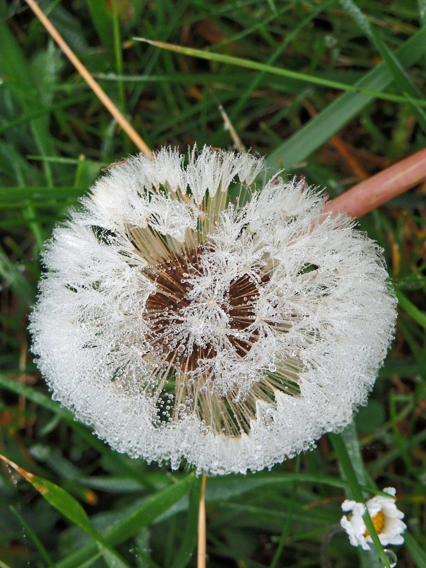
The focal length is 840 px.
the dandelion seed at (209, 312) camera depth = 97 millimetres
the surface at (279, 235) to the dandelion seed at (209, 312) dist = 12 millimetres
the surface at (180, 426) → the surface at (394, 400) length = 45 millimetres
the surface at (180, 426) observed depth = 100 millimetres
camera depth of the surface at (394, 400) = 131 millimetres
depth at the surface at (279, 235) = 98 millimetres
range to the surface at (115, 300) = 99 millimetres
